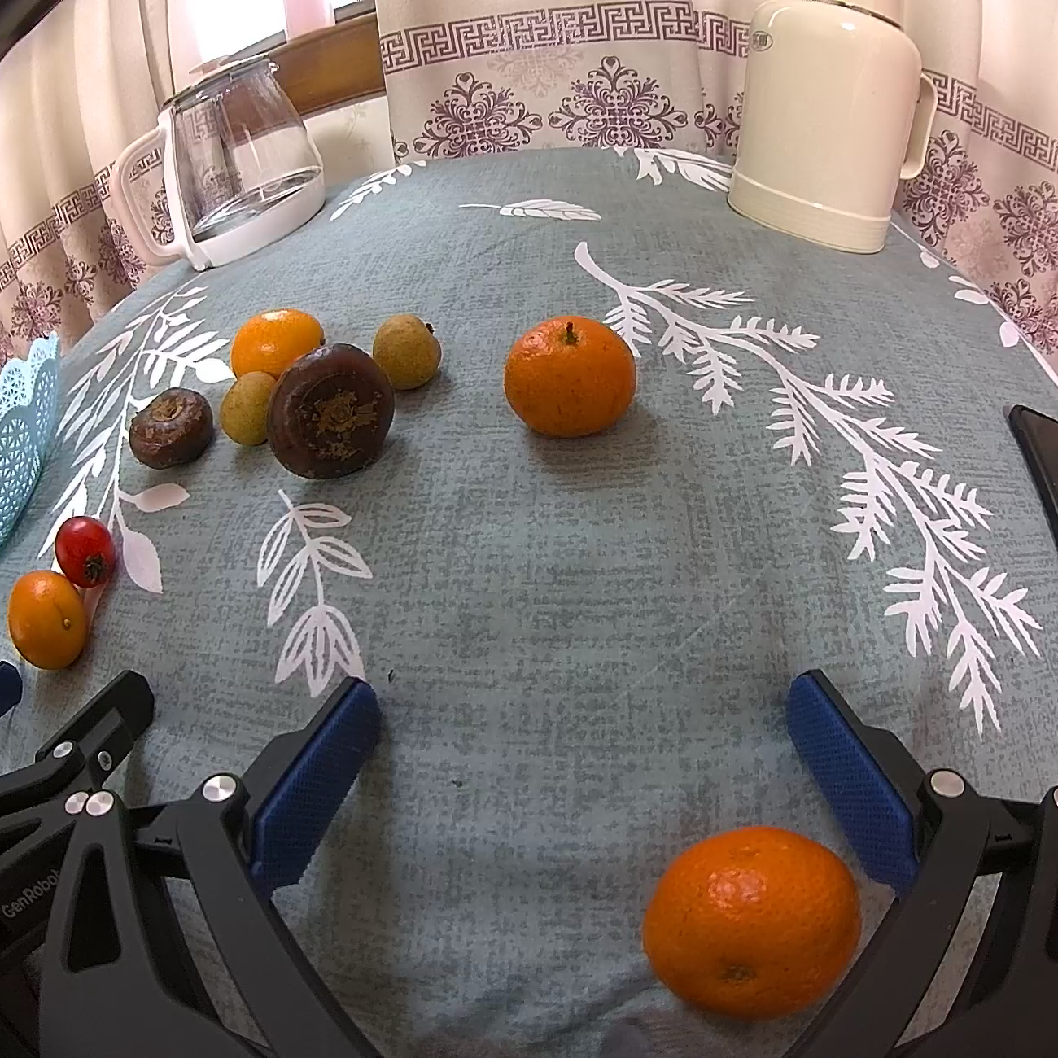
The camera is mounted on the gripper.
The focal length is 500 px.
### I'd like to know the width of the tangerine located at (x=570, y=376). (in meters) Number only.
0.04

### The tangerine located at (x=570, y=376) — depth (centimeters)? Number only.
14

